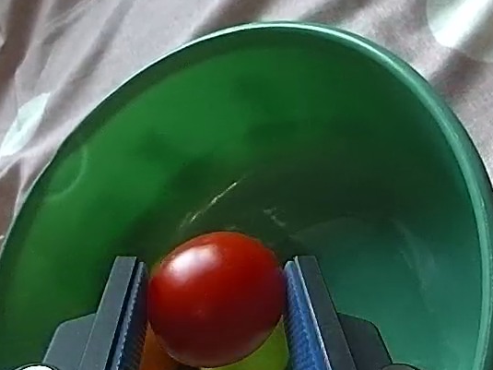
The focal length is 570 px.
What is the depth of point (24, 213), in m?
0.24
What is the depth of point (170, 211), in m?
0.27
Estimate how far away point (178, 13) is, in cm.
37.6
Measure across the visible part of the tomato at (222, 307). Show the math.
Physical size ≈ 2.8 cm
Opposite edges: (185, 243), (248, 353)
Apparent size = √((248 − 185)² + (353 − 243)²) = 127 px
